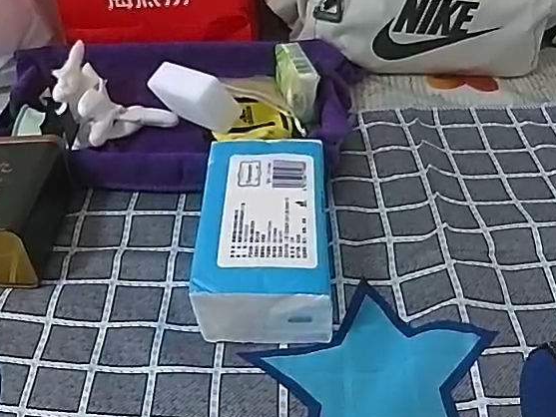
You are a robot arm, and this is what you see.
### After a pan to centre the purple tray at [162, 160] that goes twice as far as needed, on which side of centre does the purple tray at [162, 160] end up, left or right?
right

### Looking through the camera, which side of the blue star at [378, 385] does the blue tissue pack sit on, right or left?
left

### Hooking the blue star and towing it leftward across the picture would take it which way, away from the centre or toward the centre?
toward the centre

